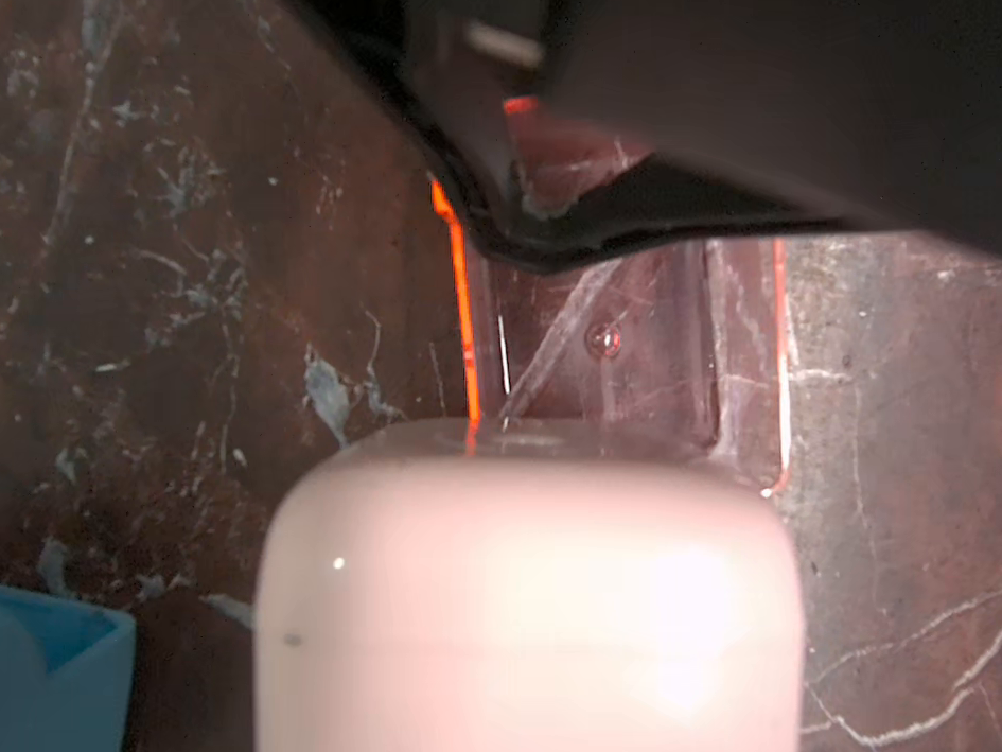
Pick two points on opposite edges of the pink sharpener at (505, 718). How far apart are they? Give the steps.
Physical size ≈ 5.0 cm
Endpoints: (255, 718), (800, 718)
Size in the image = 800 - 255 = 545 px
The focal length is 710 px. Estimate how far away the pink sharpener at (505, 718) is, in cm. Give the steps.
Distance = focal length · physical size / size in the image = 710 · 5.0 / 545 = 6.5 cm
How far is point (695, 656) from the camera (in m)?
0.062
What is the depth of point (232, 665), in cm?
14.3
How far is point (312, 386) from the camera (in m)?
0.143
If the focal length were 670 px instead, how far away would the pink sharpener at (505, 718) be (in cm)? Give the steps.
Distance = focal length · physical size / size in the image = 670 · 5.0 / 545 = 6.1 cm
